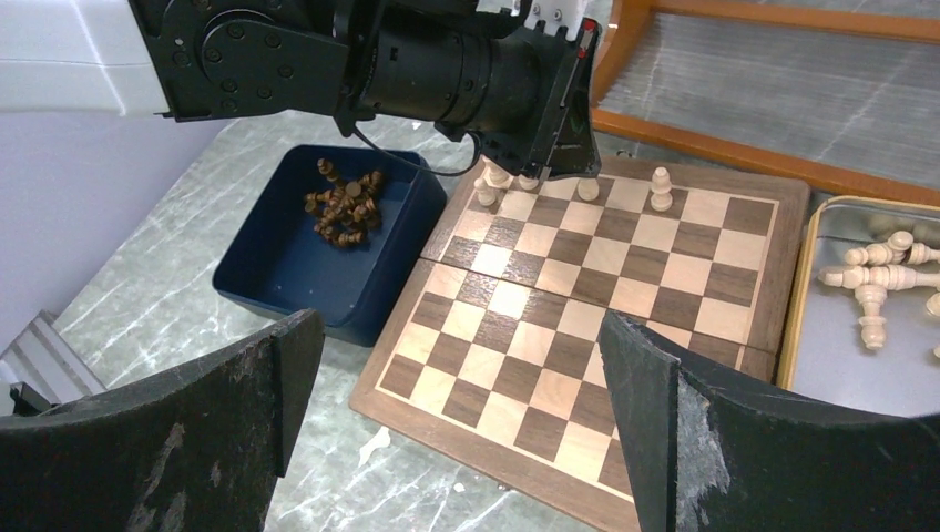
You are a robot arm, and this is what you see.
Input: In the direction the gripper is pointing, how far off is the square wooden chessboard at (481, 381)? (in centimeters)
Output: 8.7 centimeters.
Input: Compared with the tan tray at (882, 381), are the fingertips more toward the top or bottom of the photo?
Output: Top.
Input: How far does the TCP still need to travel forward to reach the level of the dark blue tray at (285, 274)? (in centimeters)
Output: 24.7 centimeters.
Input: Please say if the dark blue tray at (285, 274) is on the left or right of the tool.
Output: Left.
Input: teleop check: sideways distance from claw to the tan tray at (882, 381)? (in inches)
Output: Right by 10.5 inches.
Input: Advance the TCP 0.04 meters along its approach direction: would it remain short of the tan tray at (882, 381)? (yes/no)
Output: Yes.
